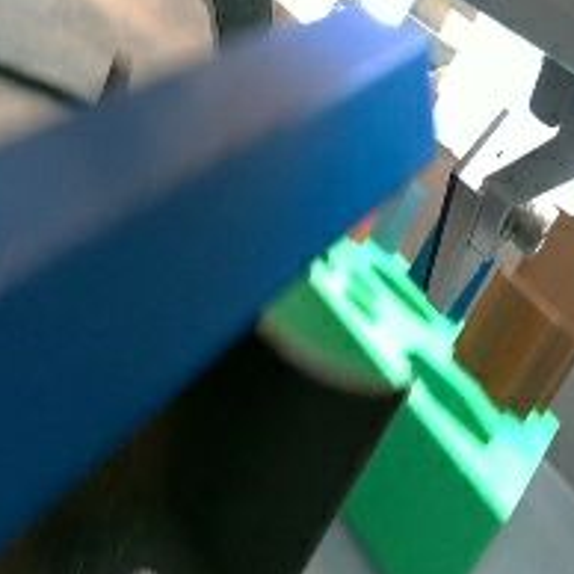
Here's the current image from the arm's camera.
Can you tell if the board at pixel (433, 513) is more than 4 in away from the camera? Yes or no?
yes
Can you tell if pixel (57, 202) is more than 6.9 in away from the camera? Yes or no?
no
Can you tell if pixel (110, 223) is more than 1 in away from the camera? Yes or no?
yes
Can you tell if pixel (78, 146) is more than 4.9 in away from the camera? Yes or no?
no
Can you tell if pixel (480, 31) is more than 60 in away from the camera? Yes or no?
no
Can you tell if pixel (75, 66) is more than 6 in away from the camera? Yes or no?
yes
